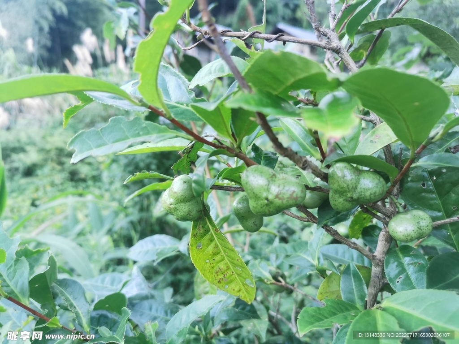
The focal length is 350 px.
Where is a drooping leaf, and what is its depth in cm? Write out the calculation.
Pixel: (118, 136)
Opposite edges: (67, 147), (189, 136)
Size in pixels = sqrt((189 - 67)**2 + (147 - 136)**2) = 122 px
Actual size ~ 5.4 cm
Depth = focal length * actual size / size in pixels = 350 * 5.4 / 122 = 15.5 cm
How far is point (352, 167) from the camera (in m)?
0.157
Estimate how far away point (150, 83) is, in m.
0.147
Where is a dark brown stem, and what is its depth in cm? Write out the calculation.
Pixel: (203, 139)
Opposite edges: (148, 108), (255, 164)
Size in pixels = sqrt((255 - 148)**2 + (164 - 108)**2) = 121 px
Actual size ~ 5.5 cm
Depth = focal length * actual size / size in pixels = 350 * 5.5 / 121 = 15.9 cm
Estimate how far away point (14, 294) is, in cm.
22.5
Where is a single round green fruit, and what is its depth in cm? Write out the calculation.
Pixel: (271, 190)
Opposite edges: (241, 182), (304, 199)
Size in pixels = sqrt((304 - 241)**2 + (199 - 182)**2) = 65 px
Actual size ~ 2.8 cm
Depth = focal length * actual size / size in pixels = 350 * 2.8 / 65 = 15.1 cm
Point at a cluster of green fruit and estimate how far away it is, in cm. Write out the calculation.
Pixel: (295, 193)
Opposite edges: (165, 193), (429, 217)
Size in pixels = sqrt((429 - 165)**2 + (217 - 193)**2) = 265 px
Actual size ~ 11.8 cm
Depth = focal length * actual size / size in pixels = 350 * 11.8 / 265 = 15.6 cm
